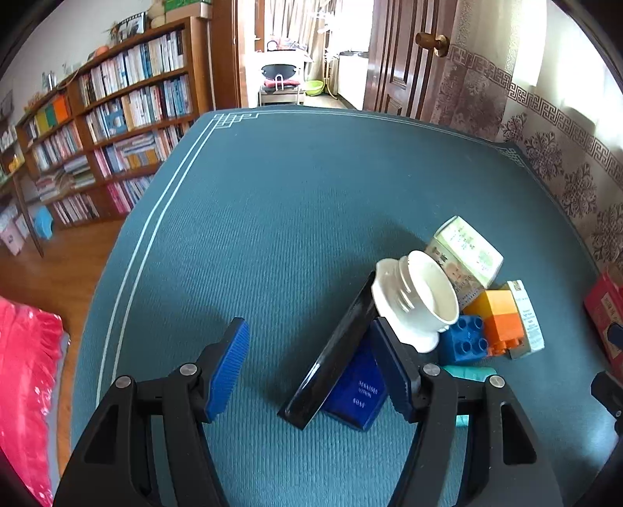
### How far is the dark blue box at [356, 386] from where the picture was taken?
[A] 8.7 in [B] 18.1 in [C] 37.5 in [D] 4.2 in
[D]

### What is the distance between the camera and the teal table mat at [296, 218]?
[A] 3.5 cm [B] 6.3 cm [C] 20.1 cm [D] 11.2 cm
[C]

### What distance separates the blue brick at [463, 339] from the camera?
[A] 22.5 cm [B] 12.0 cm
[B]

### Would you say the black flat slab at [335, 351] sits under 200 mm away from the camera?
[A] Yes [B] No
[A]

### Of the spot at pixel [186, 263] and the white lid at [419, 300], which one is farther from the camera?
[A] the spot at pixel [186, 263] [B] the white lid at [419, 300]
[A]

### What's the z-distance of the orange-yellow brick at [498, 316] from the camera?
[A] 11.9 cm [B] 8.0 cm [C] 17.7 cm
[A]

